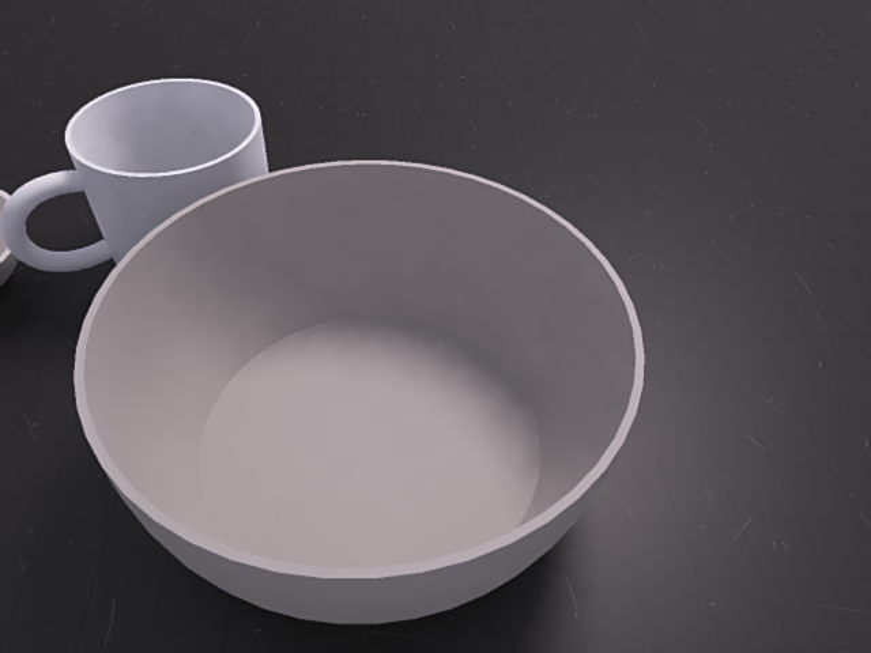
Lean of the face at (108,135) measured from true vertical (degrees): 0°
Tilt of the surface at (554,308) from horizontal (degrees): 76°
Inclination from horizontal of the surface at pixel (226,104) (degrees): 90°
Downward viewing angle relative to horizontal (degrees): 46°
